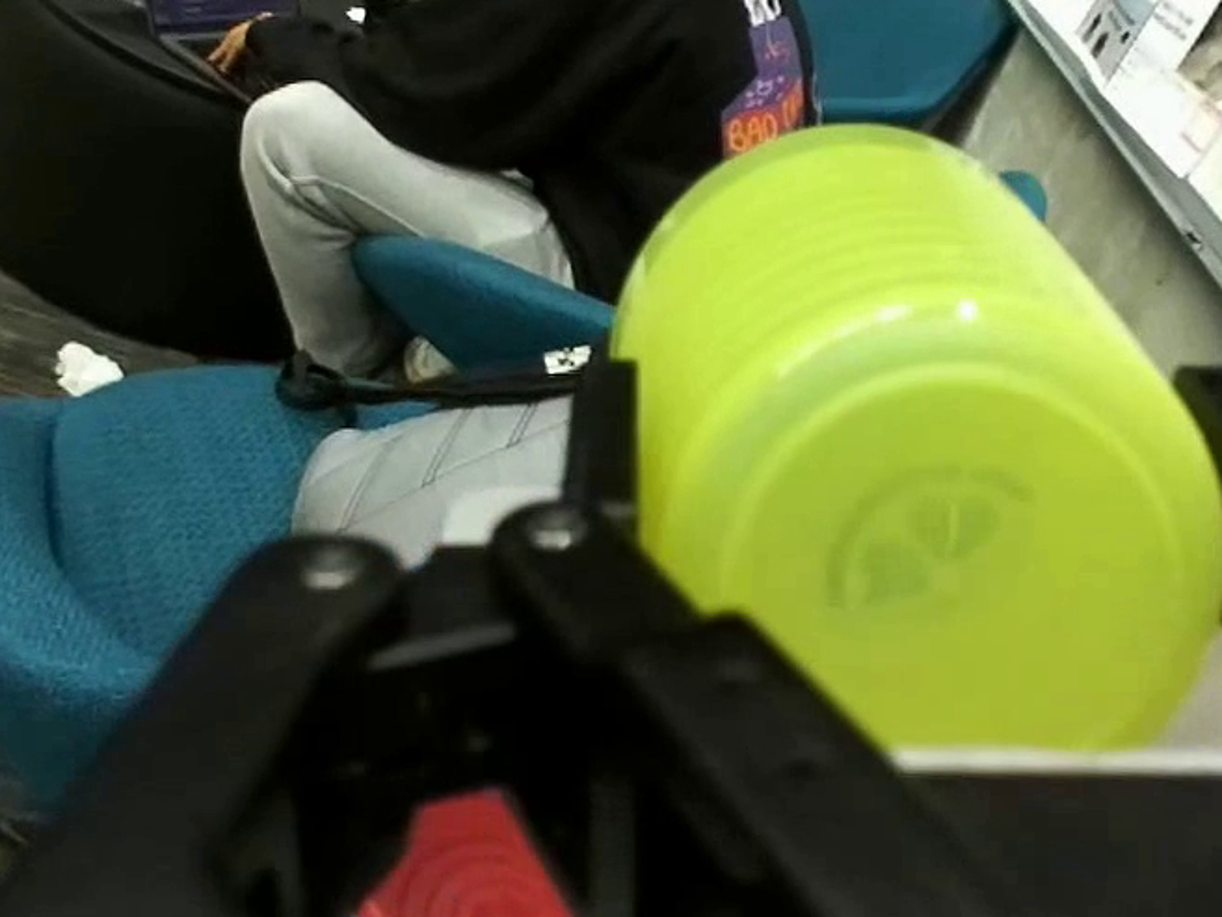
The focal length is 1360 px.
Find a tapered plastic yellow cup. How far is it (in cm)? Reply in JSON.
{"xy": [923, 460], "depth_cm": 14.1}
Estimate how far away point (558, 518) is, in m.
0.12
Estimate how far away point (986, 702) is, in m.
0.15
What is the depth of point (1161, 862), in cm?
8.6
